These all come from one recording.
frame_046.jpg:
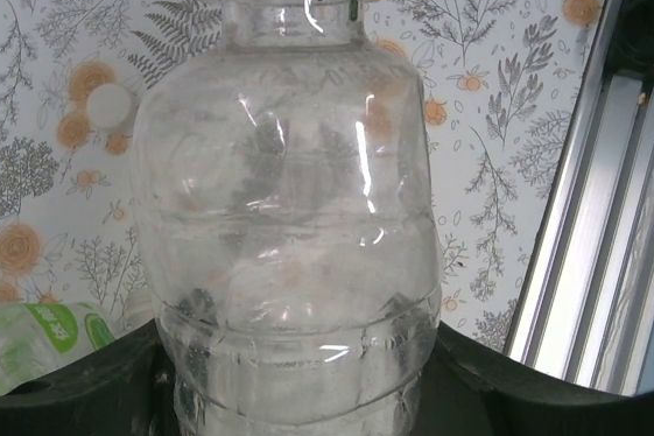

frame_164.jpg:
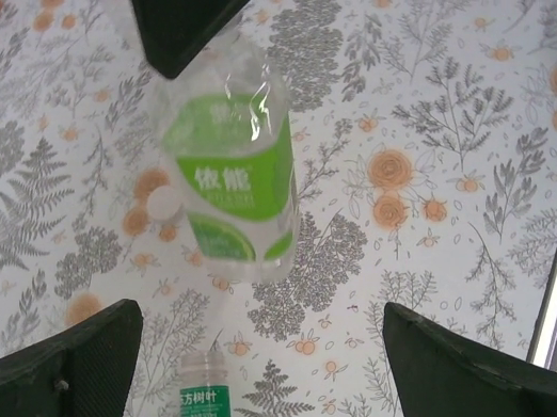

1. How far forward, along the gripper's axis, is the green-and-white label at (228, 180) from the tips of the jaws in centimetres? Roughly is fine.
7 cm
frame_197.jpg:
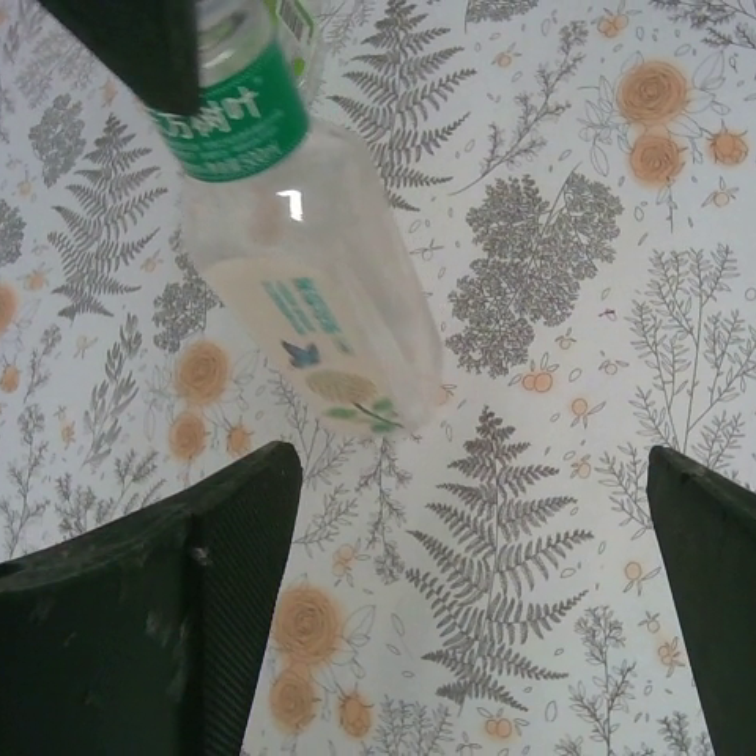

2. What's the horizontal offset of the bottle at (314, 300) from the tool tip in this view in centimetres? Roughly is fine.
5 cm left
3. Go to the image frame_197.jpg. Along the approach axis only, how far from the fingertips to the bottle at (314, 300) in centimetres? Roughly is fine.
6 cm
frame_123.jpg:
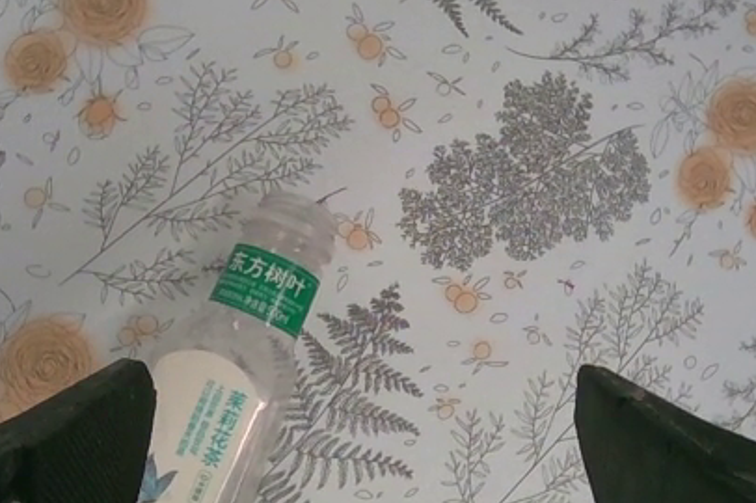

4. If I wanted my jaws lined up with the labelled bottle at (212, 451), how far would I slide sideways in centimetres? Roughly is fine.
5 cm left
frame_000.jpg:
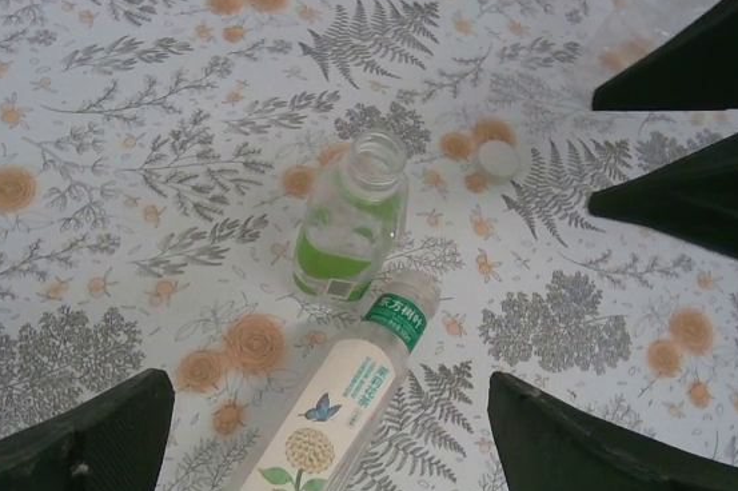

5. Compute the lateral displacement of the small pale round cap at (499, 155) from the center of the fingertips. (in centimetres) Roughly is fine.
15 cm right
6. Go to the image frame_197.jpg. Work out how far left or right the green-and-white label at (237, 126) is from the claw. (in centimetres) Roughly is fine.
6 cm left
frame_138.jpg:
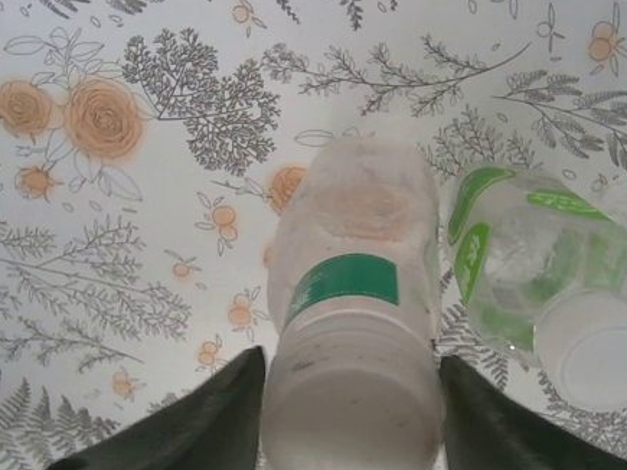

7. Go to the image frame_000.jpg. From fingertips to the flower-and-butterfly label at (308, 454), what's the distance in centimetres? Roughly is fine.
16 cm
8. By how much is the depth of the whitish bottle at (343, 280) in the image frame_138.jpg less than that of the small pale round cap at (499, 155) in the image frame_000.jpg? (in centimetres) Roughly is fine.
31 cm
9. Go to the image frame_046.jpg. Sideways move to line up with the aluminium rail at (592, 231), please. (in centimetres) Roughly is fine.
21 cm right
